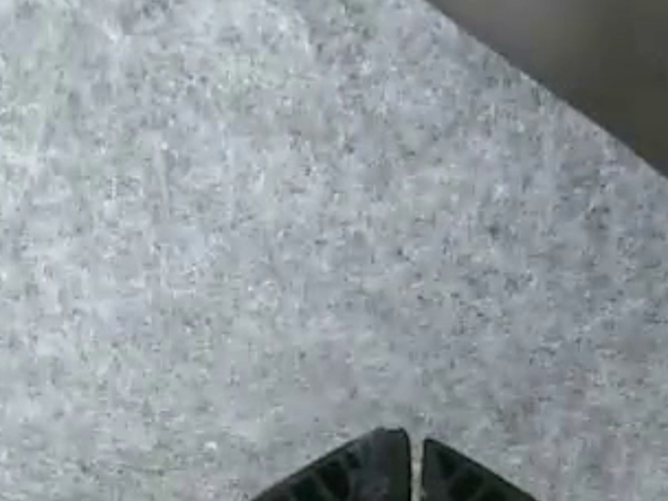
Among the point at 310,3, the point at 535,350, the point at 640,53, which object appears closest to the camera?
the point at 640,53

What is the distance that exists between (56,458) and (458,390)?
3.95 inches

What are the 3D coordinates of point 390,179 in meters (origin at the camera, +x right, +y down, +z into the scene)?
(0.011, -0.014, 0.198)

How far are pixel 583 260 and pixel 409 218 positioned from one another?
0.04 m

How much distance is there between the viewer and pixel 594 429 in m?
0.22

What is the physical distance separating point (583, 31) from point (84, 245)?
126 mm

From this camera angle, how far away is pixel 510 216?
0.20 metres

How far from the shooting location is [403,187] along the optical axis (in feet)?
0.65

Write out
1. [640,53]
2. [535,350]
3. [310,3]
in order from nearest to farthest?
[640,53] < [310,3] < [535,350]

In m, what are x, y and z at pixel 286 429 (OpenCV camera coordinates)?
(-0.011, 0.042, 0.232)

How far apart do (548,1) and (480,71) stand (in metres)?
0.06

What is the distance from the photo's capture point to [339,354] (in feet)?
0.72

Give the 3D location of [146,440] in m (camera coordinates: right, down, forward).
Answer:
(-0.044, 0.045, 0.241)

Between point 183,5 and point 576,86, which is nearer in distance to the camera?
point 576,86

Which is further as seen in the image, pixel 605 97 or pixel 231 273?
pixel 231 273

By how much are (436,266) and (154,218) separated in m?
0.06

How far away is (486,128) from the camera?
18.8 cm

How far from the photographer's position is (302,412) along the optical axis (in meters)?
0.23

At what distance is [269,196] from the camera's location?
0.20 metres

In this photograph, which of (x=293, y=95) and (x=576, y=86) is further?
(x=293, y=95)

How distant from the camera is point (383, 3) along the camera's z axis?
0.597 feet

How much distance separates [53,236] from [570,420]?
11.8cm

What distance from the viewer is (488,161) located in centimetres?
19.1
